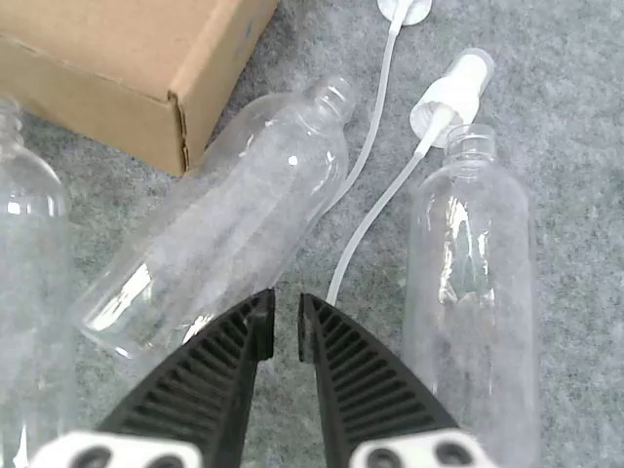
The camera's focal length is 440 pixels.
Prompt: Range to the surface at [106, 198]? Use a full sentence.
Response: The camera sees the surface at [106, 198] at a depth of 15.3 cm.

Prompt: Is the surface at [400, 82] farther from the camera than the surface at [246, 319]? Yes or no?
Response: yes

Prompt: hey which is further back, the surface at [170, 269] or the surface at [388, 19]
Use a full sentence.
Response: When the surface at [170, 269] and the surface at [388, 19] are compared by camera distance, the farther is the surface at [388, 19].

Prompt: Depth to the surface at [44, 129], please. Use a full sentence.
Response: From the lens, the surface at [44, 129] is about 15.4 cm away.

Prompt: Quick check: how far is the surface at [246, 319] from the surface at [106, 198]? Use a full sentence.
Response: Measured point to point, the surface at [246, 319] and the surface at [106, 198] are 7.3 cm apart.

